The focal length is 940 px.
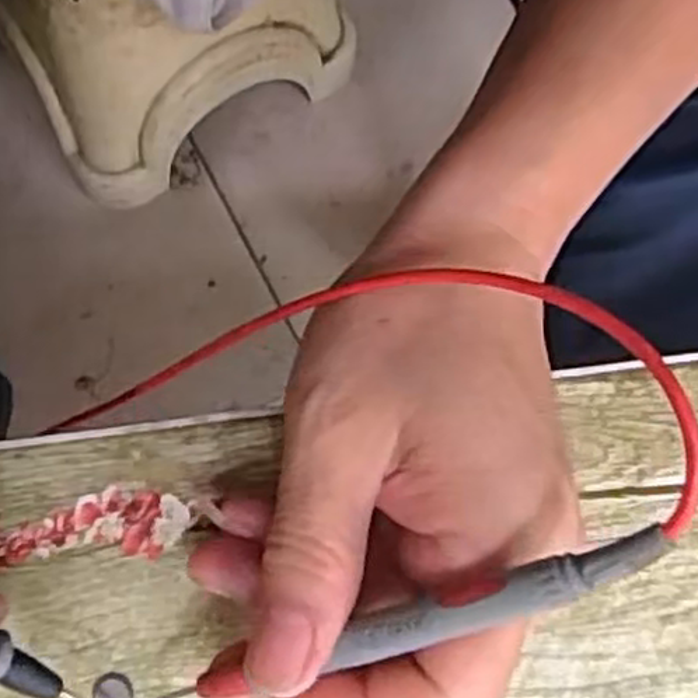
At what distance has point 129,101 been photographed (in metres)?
0.723

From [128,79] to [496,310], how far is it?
542mm

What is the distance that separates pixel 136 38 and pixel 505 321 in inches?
20.35

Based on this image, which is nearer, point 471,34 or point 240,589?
point 240,589

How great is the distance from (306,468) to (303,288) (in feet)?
1.931

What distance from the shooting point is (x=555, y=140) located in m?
0.256

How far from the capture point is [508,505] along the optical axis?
0.733 feet

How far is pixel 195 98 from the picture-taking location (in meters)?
0.749

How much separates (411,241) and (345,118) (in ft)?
2.131

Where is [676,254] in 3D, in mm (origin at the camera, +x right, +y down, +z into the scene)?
(175, -52, 525)

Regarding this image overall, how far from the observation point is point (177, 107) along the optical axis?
29.45 inches

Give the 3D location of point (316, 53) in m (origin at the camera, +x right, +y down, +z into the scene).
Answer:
(-0.029, -0.263, 0.814)

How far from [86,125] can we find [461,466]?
607mm

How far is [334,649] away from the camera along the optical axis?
0.753 ft

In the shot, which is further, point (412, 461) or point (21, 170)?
point (21, 170)

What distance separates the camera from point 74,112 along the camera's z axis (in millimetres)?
738

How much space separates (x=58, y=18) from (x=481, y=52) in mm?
428

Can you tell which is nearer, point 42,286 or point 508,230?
point 508,230

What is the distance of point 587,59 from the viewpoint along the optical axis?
25.9cm

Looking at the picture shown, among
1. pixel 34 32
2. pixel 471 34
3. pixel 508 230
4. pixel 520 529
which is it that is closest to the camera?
pixel 520 529

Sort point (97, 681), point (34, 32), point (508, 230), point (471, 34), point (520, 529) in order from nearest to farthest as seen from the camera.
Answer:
point (520, 529) < point (508, 230) < point (97, 681) < point (34, 32) < point (471, 34)

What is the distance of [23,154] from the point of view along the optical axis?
849 mm

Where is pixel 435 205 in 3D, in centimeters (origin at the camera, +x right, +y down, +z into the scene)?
(2.3, -3.9, 25.6)
